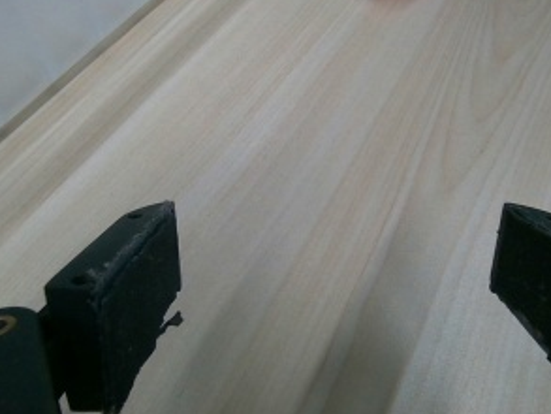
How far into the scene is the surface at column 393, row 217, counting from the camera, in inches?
5.7 inches.
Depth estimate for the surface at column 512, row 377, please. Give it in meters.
0.123 meters.
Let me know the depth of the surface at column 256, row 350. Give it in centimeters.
12.4 centimeters.
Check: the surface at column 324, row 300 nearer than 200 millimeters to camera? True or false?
True.
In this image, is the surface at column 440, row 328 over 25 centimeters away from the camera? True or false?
False.
